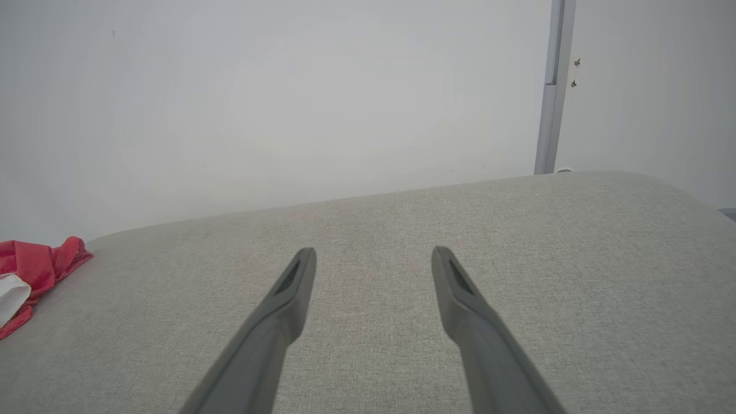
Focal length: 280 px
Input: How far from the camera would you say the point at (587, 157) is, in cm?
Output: Approx. 62.8 cm.
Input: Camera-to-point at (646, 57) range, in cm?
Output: Approx. 52.1 cm.
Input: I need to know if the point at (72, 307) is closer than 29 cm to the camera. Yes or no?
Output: No.
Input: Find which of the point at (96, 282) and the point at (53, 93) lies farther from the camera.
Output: The point at (53, 93).
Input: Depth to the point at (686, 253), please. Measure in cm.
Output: Approx. 25.5 cm.
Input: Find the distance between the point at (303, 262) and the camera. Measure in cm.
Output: Approx. 10.0 cm.
